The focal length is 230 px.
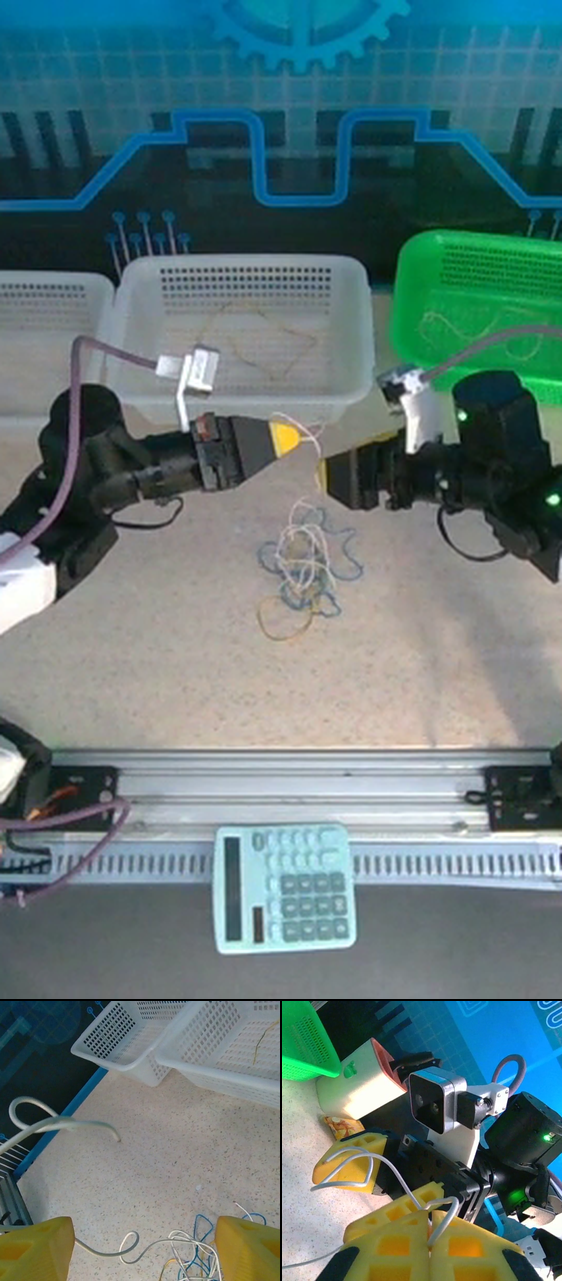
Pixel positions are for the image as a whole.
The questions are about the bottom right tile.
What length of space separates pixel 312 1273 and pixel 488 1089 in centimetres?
40.0

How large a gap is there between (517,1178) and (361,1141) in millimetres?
162

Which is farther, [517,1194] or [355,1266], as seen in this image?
[517,1194]

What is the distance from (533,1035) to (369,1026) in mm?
477

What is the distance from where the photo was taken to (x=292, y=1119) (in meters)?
0.493

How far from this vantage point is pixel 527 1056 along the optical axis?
0.620 metres

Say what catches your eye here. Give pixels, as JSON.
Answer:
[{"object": "white cable", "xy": [345, 1184]}]

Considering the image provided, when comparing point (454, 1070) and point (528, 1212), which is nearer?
point (528, 1212)

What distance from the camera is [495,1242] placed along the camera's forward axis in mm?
66

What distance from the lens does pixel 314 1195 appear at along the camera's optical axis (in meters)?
0.450

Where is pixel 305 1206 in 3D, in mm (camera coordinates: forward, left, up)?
(420, 214, -121)

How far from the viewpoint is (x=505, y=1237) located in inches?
29.81

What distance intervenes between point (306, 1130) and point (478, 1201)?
0.465 meters

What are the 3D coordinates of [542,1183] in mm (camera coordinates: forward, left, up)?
(223, -121, -42)

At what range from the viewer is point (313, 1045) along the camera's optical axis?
59.0cm

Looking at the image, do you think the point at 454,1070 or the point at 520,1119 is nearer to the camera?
the point at 520,1119

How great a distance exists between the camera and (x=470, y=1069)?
2.173ft

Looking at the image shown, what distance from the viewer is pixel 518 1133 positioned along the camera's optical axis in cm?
20.5
